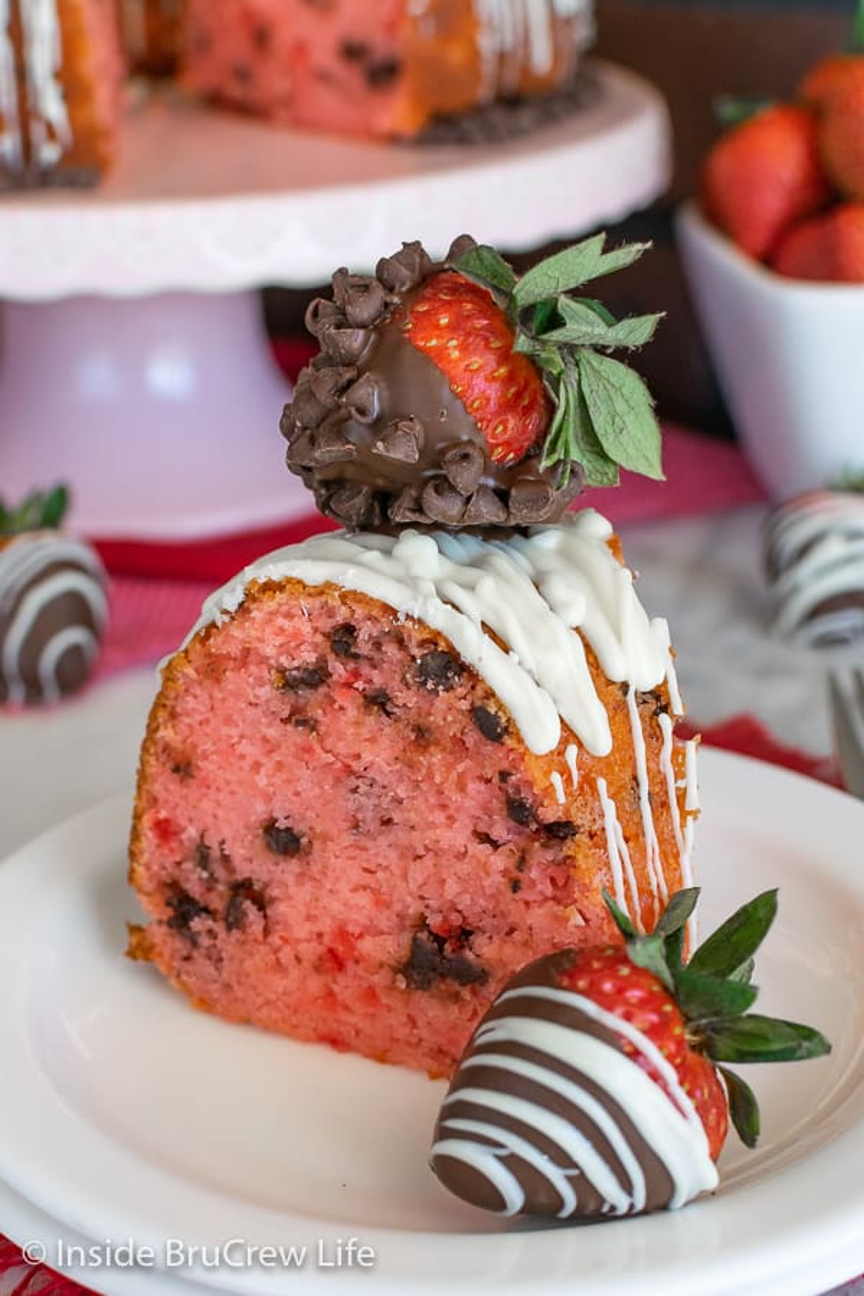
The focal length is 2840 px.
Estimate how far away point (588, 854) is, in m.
0.431
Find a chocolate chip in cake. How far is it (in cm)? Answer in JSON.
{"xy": [441, 961], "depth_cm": 45.0}
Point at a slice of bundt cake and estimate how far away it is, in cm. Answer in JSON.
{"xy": [406, 782], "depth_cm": 44.1}
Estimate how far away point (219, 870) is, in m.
0.464
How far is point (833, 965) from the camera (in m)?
0.458
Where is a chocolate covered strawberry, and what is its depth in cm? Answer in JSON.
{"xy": [615, 1073], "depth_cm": 38.7}
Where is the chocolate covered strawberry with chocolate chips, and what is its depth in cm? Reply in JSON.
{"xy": [470, 390], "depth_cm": 42.4}
